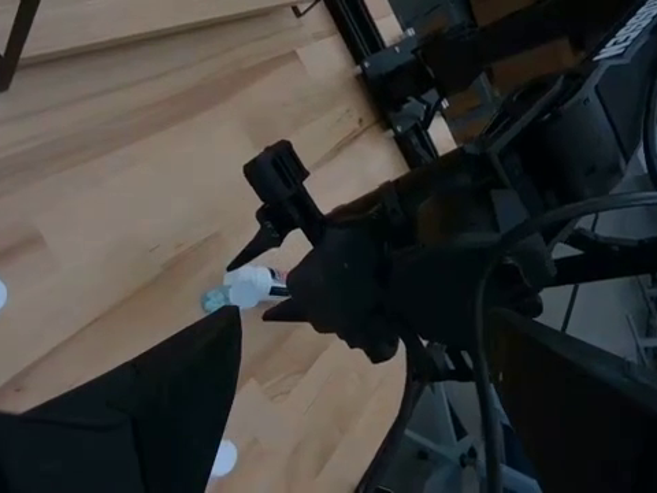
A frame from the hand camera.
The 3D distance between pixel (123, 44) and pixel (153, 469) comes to 454 mm.
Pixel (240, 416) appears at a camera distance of 429 mm.
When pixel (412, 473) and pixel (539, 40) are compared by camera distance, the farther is pixel (412, 473).
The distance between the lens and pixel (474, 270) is 216 mm.
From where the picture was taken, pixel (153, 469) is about 63 mm away.
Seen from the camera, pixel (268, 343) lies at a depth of 469 mm.
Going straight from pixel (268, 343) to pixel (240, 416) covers 79 mm.
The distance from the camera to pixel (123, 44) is 420 mm.
